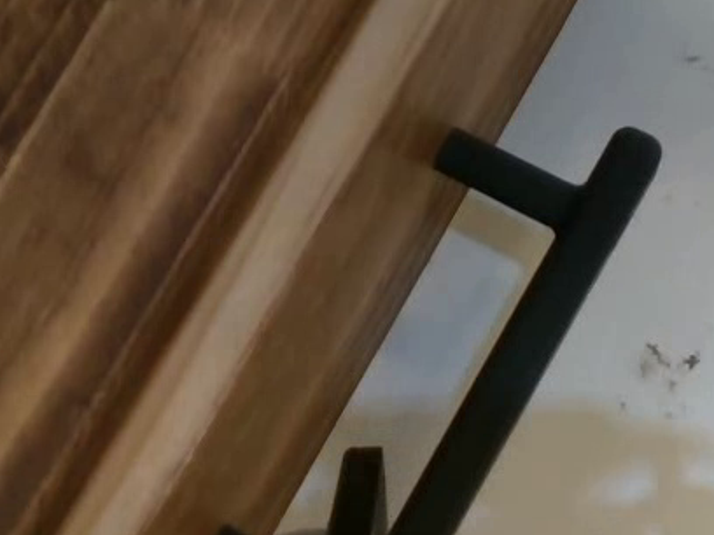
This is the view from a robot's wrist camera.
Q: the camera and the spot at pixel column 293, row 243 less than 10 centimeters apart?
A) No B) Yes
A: A
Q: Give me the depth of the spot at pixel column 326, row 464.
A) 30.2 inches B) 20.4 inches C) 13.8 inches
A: C
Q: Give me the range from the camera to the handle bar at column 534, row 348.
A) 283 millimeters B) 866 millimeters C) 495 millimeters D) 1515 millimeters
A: A
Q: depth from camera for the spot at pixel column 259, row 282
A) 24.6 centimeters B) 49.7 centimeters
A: A
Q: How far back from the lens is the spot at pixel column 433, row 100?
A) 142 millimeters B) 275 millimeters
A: B
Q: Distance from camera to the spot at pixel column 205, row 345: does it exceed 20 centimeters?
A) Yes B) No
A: A
